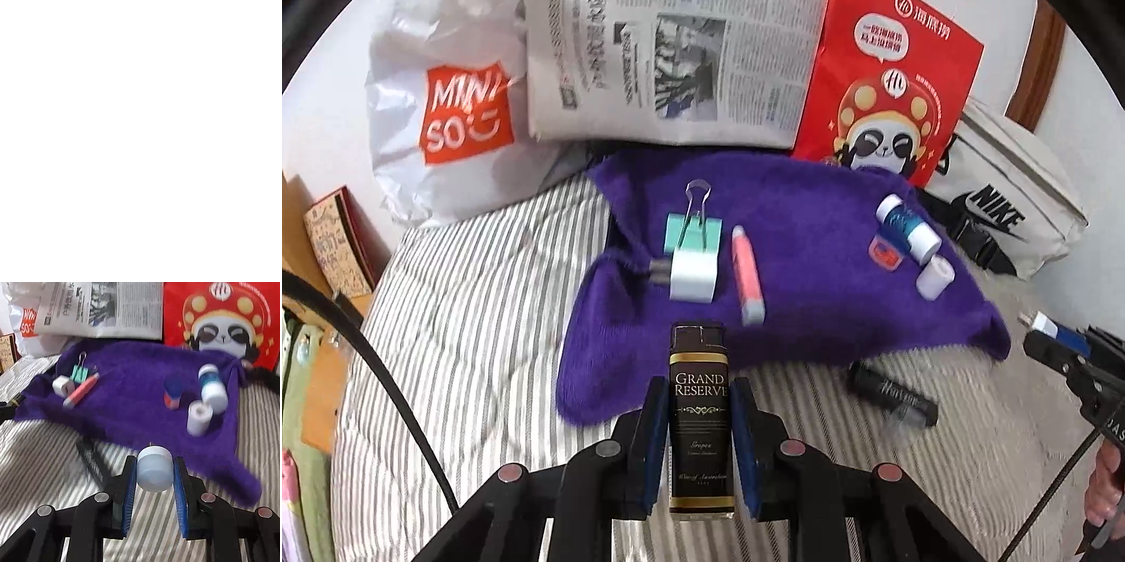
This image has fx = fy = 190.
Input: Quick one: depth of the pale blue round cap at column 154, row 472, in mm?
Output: Approx. 102 millimeters.
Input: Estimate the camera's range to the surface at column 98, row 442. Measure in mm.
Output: Approx. 240 millimeters.
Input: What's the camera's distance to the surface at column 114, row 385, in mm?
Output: Approx. 312 millimeters.
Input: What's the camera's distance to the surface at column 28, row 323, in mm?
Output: Approx. 337 millimeters.
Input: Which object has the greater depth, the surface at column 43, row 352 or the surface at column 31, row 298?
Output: The surface at column 43, row 352.
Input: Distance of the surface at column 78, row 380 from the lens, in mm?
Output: Approx. 327 millimeters.
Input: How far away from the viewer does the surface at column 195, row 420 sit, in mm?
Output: Approx. 211 millimeters.
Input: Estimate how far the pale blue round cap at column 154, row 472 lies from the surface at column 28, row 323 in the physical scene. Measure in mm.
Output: Approx. 439 millimeters.
